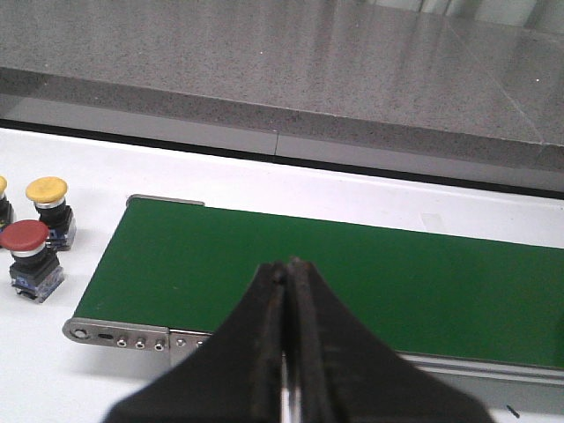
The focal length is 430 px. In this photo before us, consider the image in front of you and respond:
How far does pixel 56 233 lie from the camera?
0.456 meters

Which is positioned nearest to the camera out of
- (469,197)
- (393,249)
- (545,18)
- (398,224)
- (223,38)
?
(393,249)

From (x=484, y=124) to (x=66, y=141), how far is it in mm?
608

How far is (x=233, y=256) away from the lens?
406mm

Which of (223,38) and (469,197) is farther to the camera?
(223,38)

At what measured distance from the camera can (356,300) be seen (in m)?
0.385

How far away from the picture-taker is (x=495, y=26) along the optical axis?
1.075 metres

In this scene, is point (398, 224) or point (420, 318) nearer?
point (420, 318)

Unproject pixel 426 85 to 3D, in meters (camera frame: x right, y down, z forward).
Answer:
(0.242, -0.179, 0.728)

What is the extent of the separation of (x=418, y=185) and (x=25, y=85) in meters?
0.577

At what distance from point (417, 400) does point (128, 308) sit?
0.328 metres

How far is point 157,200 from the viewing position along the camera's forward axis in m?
0.452

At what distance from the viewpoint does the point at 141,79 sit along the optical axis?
0.601 metres

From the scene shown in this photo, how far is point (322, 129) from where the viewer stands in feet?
2.022

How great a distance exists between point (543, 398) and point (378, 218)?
26.5cm

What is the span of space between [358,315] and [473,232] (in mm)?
296

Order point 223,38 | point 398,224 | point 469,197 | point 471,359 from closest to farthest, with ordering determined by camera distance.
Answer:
point 471,359
point 398,224
point 469,197
point 223,38

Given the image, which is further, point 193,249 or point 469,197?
point 469,197

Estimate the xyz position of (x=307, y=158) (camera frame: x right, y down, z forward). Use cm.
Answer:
(3.8, -5.1, 65.4)

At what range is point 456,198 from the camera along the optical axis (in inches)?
25.51

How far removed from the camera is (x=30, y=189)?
1.417 feet

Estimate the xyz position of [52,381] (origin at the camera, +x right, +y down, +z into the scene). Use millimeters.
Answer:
(-193, 158, 364)

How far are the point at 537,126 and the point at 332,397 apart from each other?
71.2 cm
